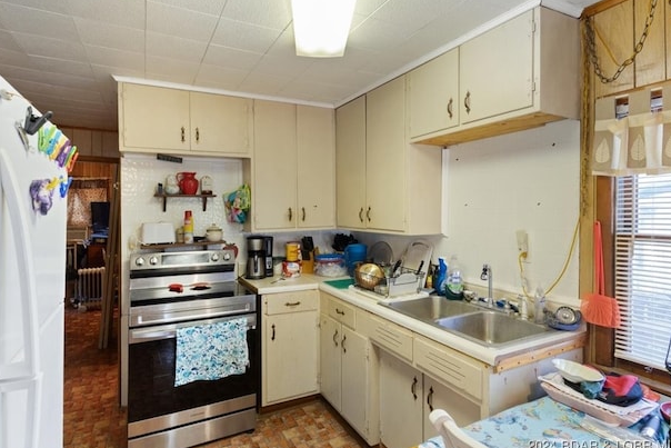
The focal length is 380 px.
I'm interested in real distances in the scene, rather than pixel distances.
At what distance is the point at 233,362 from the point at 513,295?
5.60 ft

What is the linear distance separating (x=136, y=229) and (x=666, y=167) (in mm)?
3056

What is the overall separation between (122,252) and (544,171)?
2.77 m

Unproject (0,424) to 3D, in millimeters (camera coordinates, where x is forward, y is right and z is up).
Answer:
(787, -704, -420)

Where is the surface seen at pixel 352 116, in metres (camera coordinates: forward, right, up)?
(2.92, 0.13, 0.83)

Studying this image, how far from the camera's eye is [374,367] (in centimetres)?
224

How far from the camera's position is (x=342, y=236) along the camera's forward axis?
342 centimetres

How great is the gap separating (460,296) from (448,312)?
0.40 ft

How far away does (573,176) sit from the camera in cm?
176

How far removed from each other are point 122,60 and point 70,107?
144 centimetres

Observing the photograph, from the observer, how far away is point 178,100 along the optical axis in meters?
2.61

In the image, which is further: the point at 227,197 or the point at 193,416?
the point at 227,197

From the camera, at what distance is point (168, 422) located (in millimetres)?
2231

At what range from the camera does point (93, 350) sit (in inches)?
155

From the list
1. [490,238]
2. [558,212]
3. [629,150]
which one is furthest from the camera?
[490,238]

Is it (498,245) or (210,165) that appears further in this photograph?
(210,165)

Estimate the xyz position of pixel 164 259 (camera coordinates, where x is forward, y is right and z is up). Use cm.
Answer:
(259, -118, -25)

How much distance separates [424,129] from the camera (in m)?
2.20

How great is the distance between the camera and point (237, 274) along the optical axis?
3.05m

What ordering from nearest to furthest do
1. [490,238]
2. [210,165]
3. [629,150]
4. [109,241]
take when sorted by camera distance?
[629,150] < [490,238] < [210,165] < [109,241]

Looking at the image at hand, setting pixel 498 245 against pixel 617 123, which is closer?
pixel 617 123

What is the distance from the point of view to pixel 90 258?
594 cm

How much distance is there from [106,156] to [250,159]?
222cm
